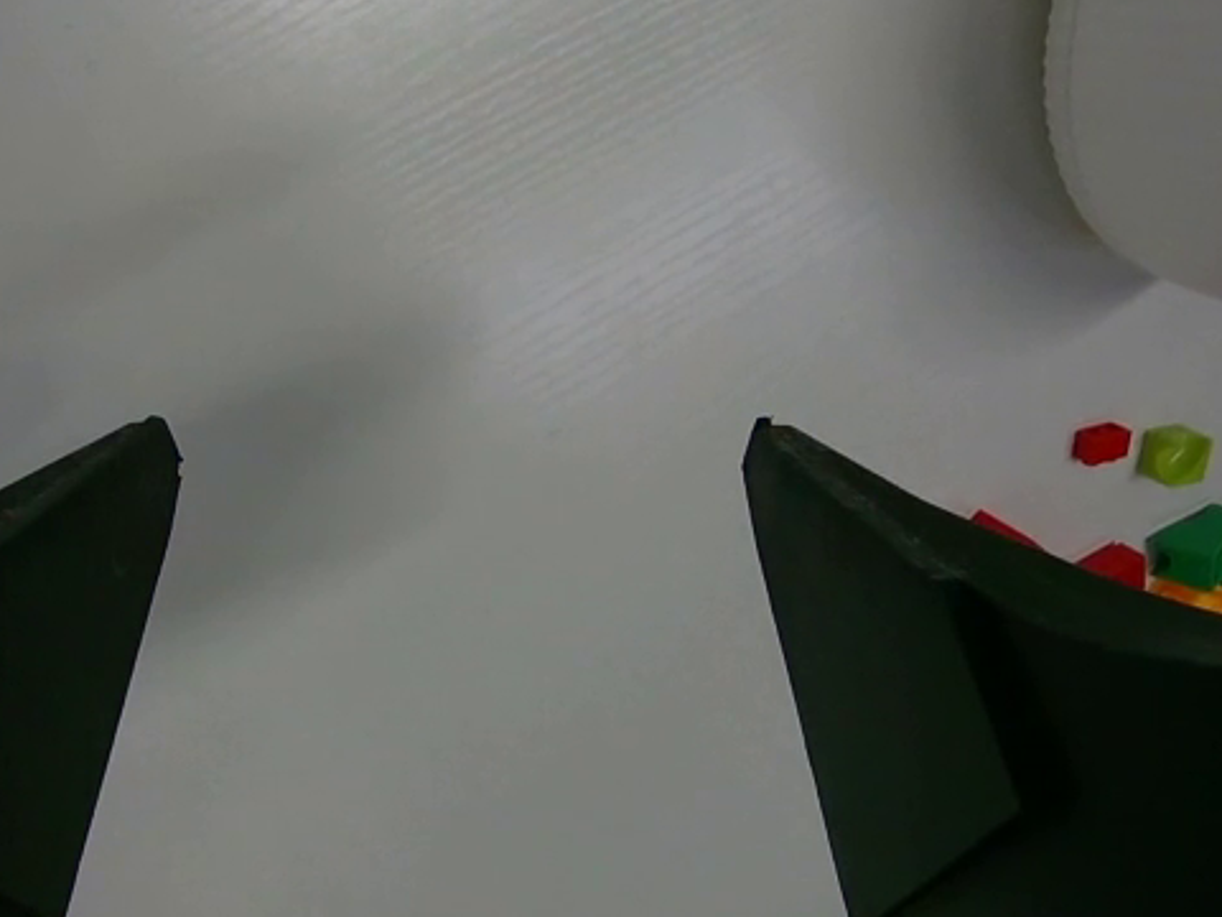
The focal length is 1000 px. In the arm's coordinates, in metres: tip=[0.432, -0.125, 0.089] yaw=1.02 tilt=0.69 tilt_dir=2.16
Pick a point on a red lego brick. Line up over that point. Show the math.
Red lego brick: pixel (1106, 441)
Spot straight below the gripper: (355, 323)
Offset right in the image ≈ 0.239 m
Offset up in the image ≈ -0.063 m
Image right, in the arm's axes = (cos(yaw), sin(yaw)) = (cos(1.02), sin(1.02)) = (0.523, 0.852)
Image up, in the arm's axes = (-sin(yaw), cos(yaw)) = (-0.852, 0.523)
Move = offset right · image right + offset up · image up = 0.239 · (0.523, 0.852) + (-0.063) · (-0.852, 0.523) = (0.179, 0.171) m
Goal = tip + move = (0.432, -0.125) + (0.179, 0.171) = (0.611, 0.046) m
Length of the move = √(0.179² + 0.171²) = 0.248 m
Lined up before the move (within 0.02 m)? 0.248 ≥ 0.02, so no
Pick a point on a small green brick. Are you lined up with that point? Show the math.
Small green brick: pixel (1172, 459)
Spot straight below the gripper: (355, 323)
Offset right in the image ≈ 0.271 m
Offset up in the image ≈ -0.073 m
Image right, in the arm's axes = (cos(yaw), sin(yaw)) = (cos(1.02), sin(1.02)) = (0.523, 0.852)
Image up, in the arm's axes = (-sin(yaw), cos(yaw)) = (-0.852, 0.523)
Move = offset right · image right + offset up · image up = 0.271 · (0.523, 0.852) + (-0.073) · (-0.852, 0.523) = (0.204, 0.193) m
Goal = tip + move = (0.432, -0.125) + (0.204, 0.193) = (0.636, 0.068) m
Length of the move = √(0.204² + 0.193²) = 0.281 m
Lined up (within 0.02 m)? 0.281 ≥ 0.02, so no
